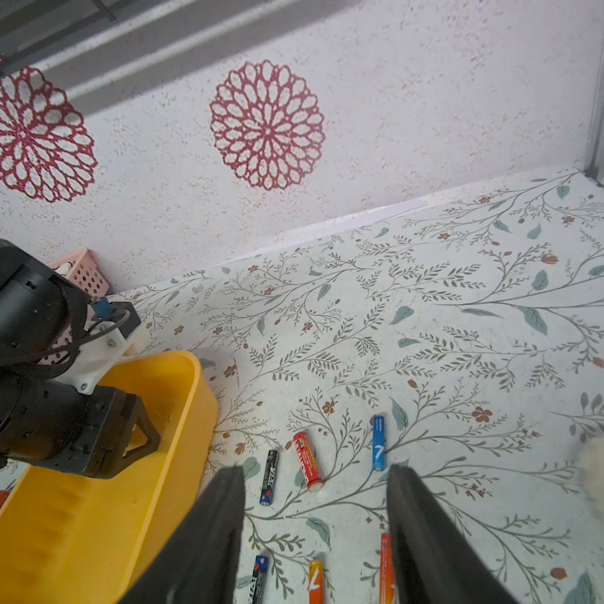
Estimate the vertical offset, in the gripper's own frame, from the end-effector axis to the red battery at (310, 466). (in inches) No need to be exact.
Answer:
6 down
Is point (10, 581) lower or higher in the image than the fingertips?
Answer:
Lower
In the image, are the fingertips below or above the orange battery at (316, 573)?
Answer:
Above
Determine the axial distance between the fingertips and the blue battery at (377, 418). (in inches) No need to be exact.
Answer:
7
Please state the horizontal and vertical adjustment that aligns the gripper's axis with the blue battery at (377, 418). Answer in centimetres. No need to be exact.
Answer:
5 to the right, 14 down
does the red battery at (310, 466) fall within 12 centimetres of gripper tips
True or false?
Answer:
False
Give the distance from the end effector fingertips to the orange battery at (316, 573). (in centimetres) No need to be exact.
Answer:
20
